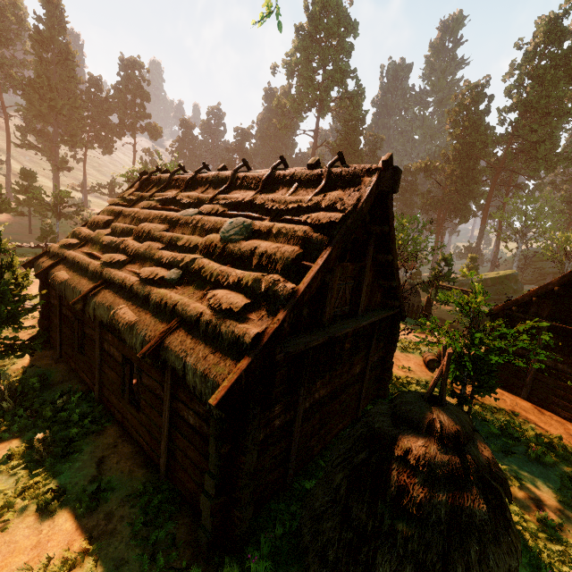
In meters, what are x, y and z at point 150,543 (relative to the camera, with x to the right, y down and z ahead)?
(-2.49, 4.74, 5.26)

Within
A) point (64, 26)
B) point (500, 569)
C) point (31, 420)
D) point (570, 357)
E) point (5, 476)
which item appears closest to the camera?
point (500, 569)

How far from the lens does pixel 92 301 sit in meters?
7.82

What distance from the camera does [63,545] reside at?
508cm

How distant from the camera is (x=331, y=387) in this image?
775 cm

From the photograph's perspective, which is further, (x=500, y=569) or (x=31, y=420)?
(x=31, y=420)

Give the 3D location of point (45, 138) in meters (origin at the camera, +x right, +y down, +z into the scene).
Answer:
(-42.14, -25.72, 50.03)

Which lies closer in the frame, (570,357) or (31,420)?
(31,420)

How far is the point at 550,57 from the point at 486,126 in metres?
10.9

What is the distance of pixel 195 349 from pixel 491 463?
4866 millimetres

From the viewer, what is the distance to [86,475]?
650cm

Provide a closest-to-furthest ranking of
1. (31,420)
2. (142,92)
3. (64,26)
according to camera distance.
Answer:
(31,420) < (64,26) < (142,92)

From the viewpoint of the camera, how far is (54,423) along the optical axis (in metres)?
8.40

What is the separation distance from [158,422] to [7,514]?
305cm

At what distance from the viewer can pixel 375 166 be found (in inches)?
276

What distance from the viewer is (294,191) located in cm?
780

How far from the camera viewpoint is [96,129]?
58.2 m

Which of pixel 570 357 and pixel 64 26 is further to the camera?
pixel 64 26

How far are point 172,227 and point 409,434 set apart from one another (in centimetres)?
839

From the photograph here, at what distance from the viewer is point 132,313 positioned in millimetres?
6719

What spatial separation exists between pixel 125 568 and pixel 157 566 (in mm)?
514

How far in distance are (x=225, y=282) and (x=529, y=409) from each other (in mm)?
14112

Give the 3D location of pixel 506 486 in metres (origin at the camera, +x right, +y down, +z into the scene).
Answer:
(3.13, 2.85, 4.06)
